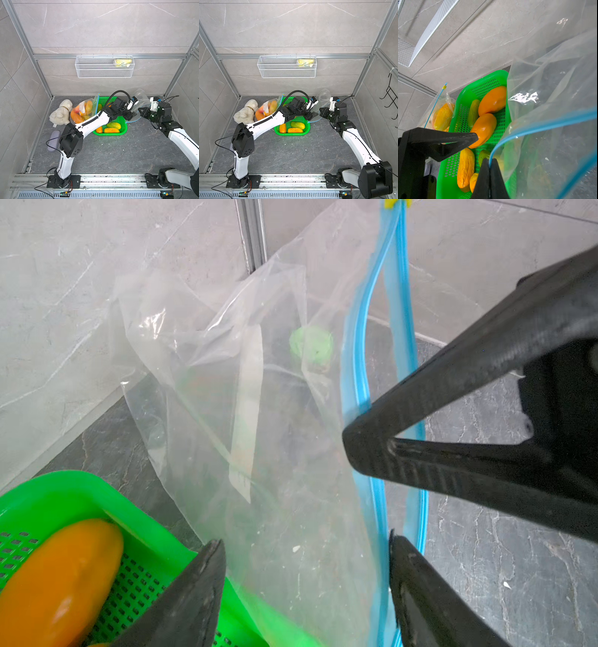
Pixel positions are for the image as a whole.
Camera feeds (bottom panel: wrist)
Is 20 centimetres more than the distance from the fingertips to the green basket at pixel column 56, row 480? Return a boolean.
false

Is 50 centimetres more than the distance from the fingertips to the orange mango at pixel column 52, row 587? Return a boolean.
true

